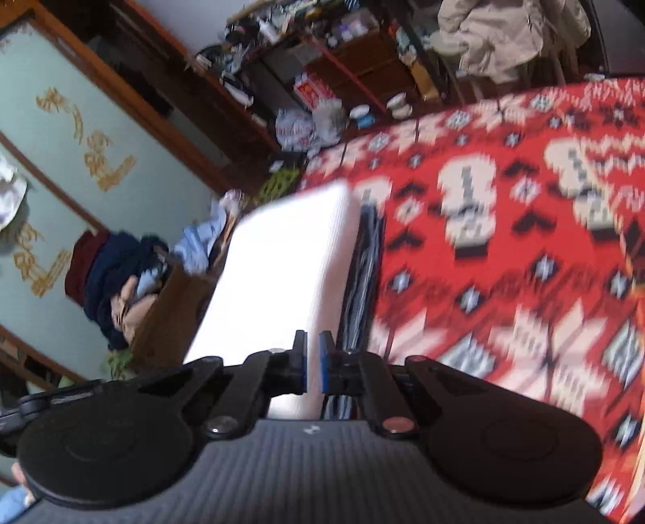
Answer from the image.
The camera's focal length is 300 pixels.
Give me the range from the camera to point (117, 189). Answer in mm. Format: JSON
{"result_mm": 1252}
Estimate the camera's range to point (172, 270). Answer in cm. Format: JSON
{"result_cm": 113.8}
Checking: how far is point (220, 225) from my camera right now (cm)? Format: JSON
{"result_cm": 138.2}
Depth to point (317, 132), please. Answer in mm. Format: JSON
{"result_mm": 1782}
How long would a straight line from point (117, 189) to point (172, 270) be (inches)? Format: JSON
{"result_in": 22.9}
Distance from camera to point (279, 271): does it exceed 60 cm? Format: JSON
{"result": false}
